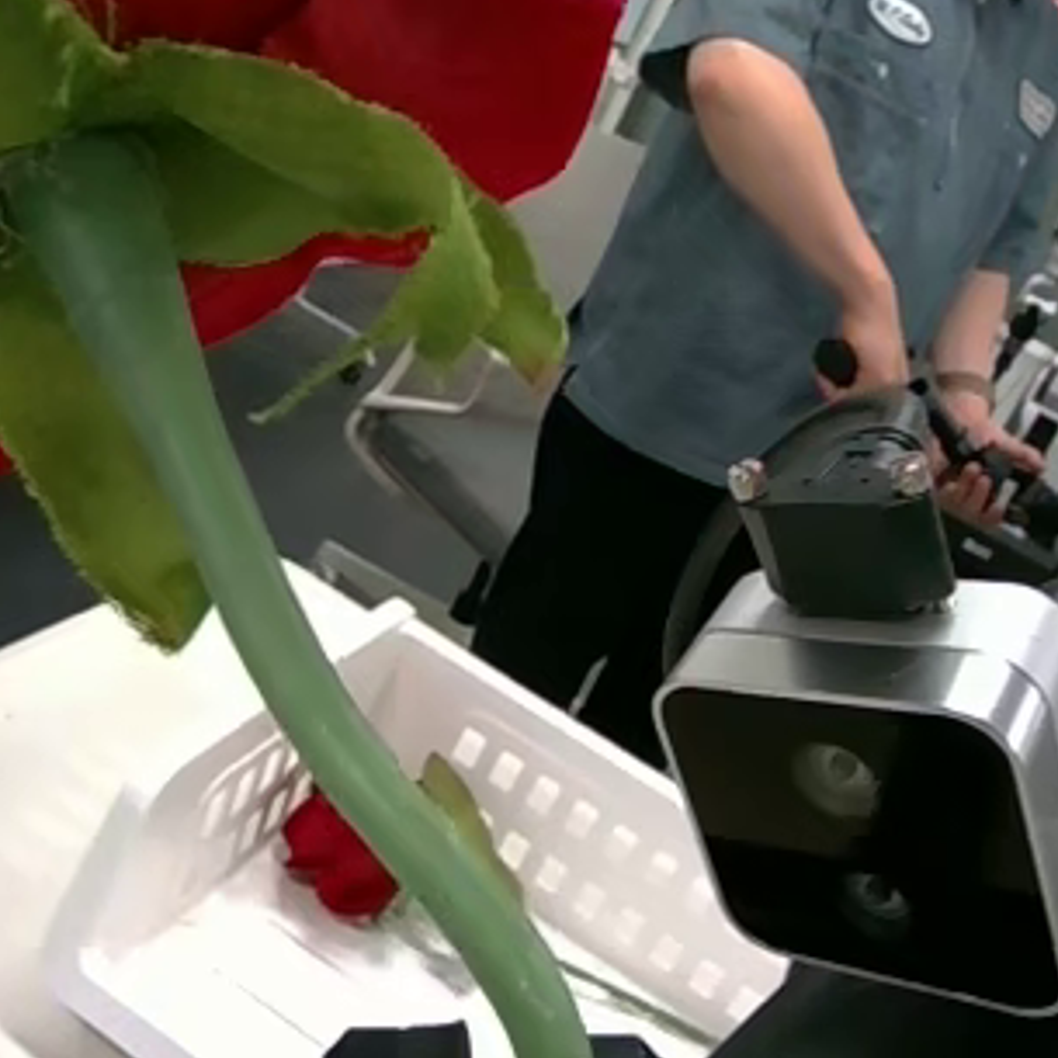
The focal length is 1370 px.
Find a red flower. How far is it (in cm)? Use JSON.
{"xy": [317, 844], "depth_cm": 69.3}
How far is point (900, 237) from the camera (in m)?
1.185
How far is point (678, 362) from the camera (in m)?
1.173
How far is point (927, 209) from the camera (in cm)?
118.6
